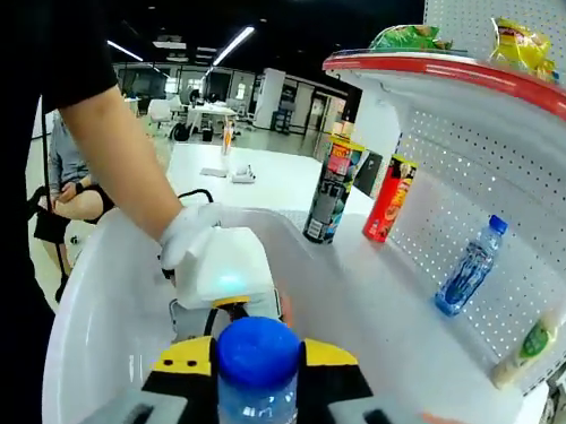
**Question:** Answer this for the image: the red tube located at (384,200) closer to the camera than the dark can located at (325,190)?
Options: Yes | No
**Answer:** No

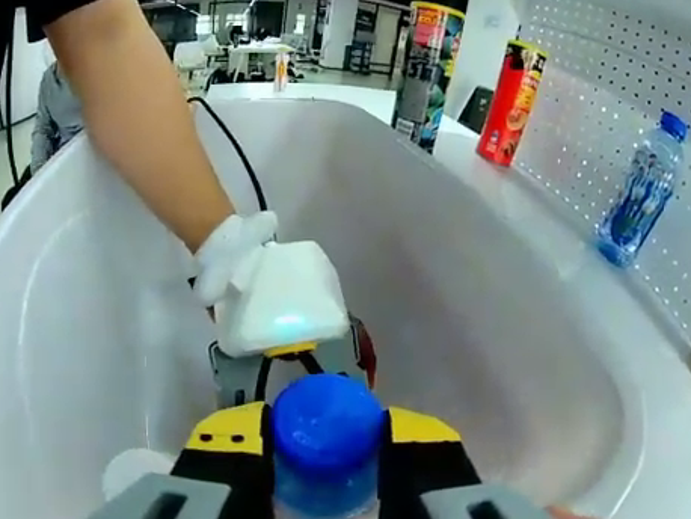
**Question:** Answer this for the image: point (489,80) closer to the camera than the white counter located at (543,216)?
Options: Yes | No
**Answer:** No

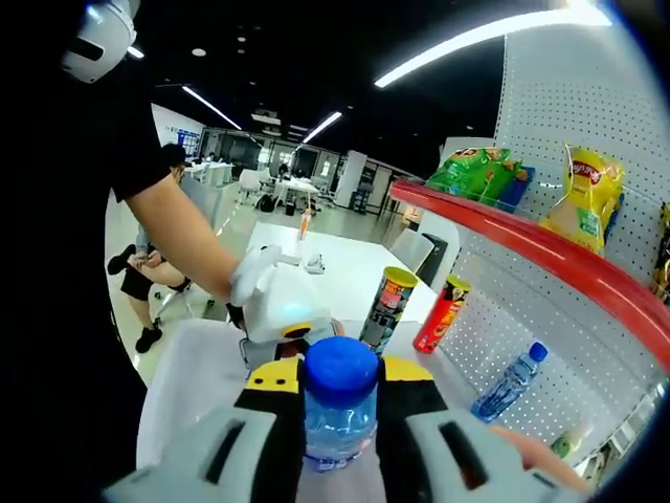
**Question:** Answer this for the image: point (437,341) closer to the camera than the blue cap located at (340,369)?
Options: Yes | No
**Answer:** No

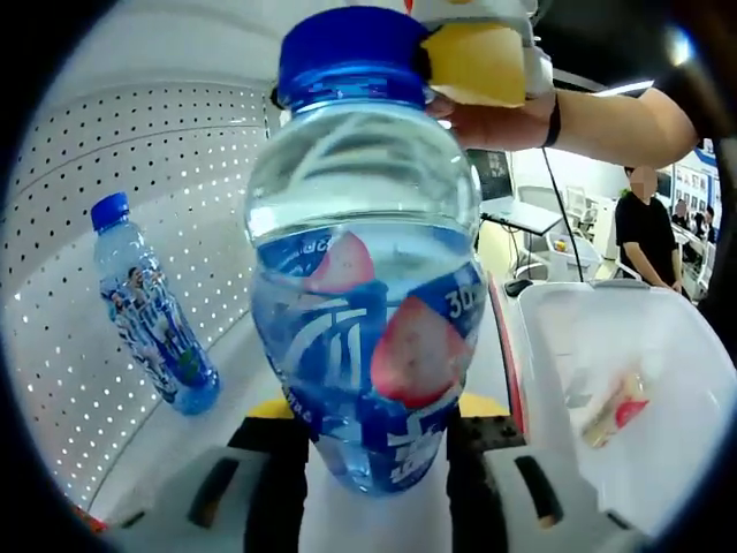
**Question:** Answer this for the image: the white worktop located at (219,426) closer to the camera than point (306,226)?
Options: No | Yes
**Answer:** No

